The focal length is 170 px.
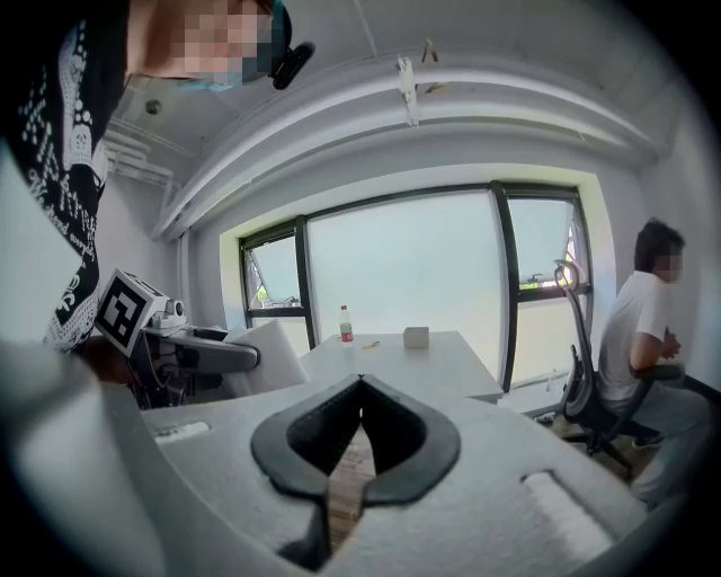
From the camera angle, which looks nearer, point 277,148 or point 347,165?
point 277,148

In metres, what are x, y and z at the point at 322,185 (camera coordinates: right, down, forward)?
(-0.278, -0.733, 1.073)

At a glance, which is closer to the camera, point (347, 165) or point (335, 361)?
point (335, 361)

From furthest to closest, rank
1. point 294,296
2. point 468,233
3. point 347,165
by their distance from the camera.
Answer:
point 294,296, point 468,233, point 347,165

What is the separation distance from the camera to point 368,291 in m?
1.396

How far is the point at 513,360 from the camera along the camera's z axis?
3.289ft

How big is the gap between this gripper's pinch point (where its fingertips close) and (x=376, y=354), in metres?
0.680

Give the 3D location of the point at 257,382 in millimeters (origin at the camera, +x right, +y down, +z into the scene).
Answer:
(-123, 108, 167)

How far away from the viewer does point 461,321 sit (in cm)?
121.0

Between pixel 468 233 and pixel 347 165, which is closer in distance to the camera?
pixel 347 165

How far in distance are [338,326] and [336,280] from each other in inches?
16.20

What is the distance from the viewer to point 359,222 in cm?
138.1

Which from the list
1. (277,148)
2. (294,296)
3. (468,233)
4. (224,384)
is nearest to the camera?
(224,384)

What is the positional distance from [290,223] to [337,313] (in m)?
0.957

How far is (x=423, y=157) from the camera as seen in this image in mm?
880

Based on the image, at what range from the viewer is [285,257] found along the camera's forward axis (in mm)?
1582

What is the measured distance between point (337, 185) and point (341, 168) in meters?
0.133

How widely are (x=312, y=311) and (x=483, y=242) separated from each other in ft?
4.979

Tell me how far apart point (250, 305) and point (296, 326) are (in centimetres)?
67.7

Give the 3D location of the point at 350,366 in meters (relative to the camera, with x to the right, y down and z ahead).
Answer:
(-0.046, 0.307, 0.643)

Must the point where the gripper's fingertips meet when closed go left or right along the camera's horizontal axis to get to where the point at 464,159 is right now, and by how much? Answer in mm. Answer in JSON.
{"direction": "right", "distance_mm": 638}

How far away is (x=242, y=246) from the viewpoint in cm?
166.0

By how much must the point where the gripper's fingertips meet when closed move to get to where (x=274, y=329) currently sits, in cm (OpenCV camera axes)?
(-9.8, -0.5, 8.1)

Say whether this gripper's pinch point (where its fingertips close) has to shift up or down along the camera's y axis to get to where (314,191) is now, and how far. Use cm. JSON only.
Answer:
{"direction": "up", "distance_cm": 75.6}

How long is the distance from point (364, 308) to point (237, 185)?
1.415 metres

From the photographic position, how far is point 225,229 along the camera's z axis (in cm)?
139.5

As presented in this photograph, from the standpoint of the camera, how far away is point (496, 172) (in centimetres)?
85.8
